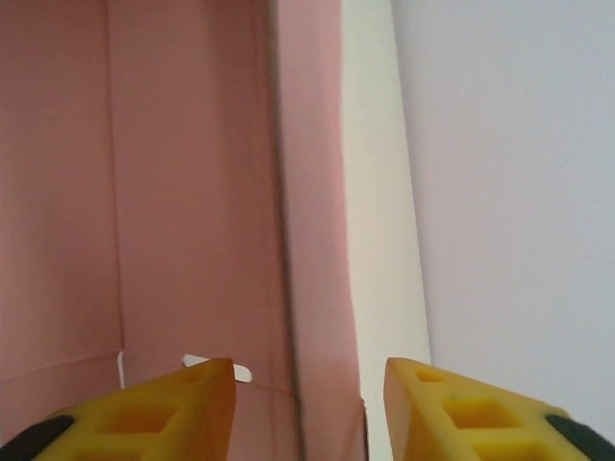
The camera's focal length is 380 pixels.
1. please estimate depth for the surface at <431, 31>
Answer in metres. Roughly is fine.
0.47 metres
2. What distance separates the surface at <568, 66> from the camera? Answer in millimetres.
410 millimetres
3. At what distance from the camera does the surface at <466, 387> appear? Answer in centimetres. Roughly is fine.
7 centimetres
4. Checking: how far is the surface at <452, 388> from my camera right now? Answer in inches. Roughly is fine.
3 inches
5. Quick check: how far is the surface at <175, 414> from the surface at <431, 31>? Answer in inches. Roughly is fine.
21 inches
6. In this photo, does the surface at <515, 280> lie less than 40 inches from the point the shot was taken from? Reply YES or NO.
YES
